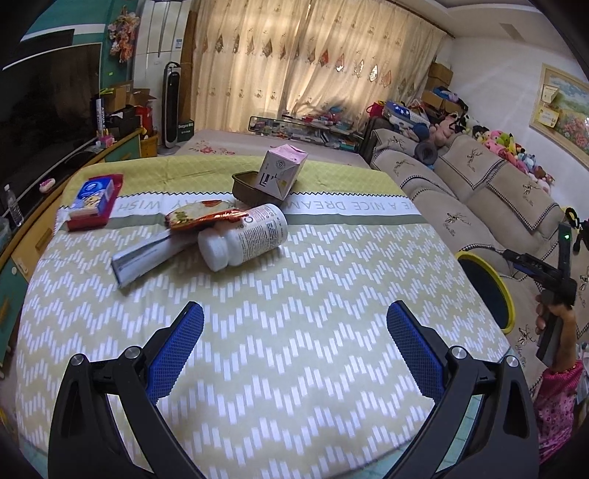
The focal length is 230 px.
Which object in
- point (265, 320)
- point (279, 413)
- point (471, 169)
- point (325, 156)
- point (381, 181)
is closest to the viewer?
point (279, 413)

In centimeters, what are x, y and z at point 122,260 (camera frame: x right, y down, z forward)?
(-14.5, 1.5, 15.4)

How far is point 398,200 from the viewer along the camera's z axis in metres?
0.392

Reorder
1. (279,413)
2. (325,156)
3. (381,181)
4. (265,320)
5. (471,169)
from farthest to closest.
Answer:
(325,156) → (471,169) → (381,181) → (265,320) → (279,413)

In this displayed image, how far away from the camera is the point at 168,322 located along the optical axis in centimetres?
16.0

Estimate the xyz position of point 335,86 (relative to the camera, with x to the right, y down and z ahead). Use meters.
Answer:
(0.514, -1.861, 2.194)

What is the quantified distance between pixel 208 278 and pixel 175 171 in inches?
8.07

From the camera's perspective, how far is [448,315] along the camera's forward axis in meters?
0.227

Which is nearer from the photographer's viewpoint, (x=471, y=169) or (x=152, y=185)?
(x=152, y=185)

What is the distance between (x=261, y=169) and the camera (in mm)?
245

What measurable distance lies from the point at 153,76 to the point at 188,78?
0.509 meters

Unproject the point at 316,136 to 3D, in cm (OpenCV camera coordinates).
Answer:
(26.3, -115.9, 227.6)

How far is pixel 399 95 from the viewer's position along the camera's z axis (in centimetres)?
216.9

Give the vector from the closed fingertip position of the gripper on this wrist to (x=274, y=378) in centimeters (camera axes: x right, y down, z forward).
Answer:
(-1.3, 6.8, 2.0)

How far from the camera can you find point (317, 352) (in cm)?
17.3

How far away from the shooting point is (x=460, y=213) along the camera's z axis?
1088 millimetres

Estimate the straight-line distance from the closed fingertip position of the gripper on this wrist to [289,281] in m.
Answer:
0.091

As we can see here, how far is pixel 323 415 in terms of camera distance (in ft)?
0.438

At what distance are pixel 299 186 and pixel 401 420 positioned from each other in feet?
1.109

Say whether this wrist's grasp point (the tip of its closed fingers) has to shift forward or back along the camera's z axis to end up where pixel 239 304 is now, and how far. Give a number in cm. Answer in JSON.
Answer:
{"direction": "forward", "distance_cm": 6.2}

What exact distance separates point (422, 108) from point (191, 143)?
255.5 centimetres

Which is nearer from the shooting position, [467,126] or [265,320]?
[265,320]

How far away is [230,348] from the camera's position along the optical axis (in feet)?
0.527

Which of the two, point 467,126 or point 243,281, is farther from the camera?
point 467,126

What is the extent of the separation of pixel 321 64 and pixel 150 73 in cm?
187.5

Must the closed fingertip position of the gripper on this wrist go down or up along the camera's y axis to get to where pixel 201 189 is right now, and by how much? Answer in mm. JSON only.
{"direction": "up", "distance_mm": 111}

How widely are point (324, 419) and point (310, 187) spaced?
0.316 m
